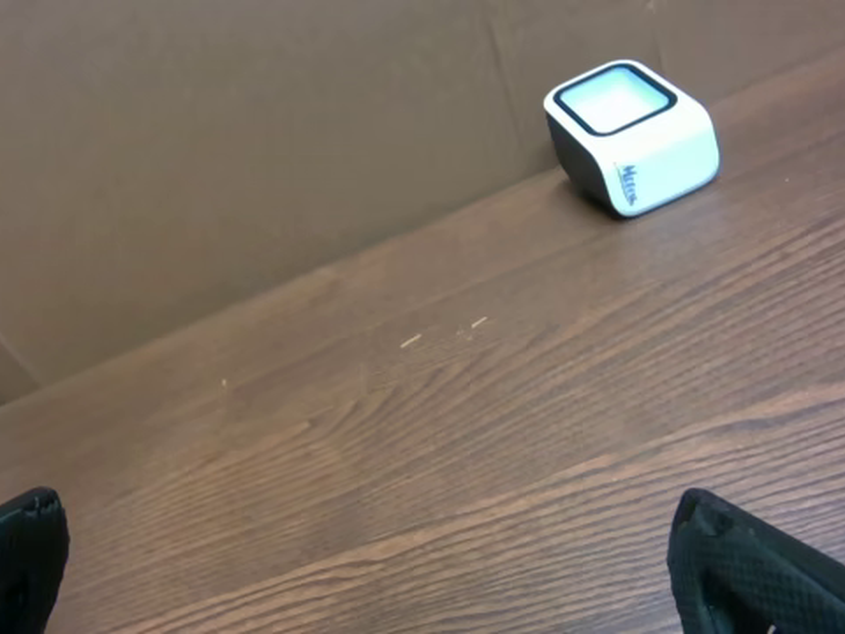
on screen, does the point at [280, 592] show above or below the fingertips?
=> Below.
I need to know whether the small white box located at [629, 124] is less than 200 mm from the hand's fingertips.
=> No.
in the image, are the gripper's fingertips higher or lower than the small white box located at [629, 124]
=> Lower.
